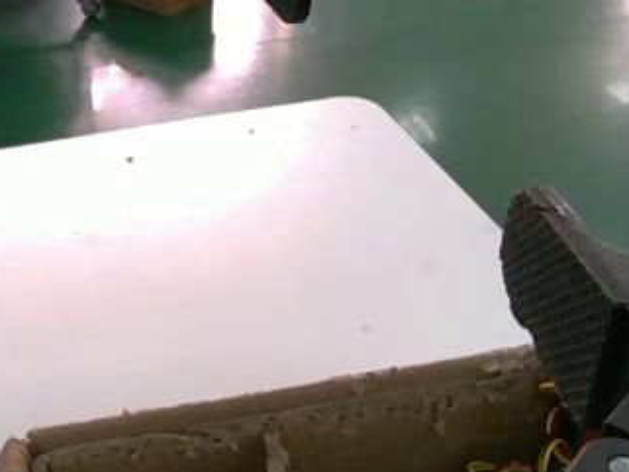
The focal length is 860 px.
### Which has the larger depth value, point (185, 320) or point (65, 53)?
Point (65, 53), it's more distant.

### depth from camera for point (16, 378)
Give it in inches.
About 26.6 in from the camera.

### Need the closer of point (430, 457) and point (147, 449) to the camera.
It's point (147, 449).

